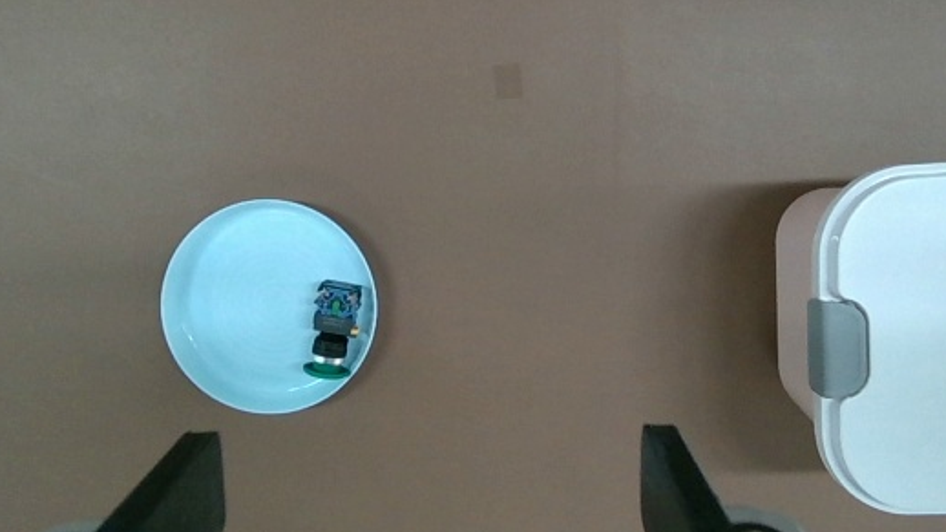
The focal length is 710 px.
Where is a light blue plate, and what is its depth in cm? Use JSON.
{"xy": [241, 282], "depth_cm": 61.3}
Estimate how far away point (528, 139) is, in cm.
61.3
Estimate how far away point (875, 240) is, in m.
0.462
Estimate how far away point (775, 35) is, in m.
0.610
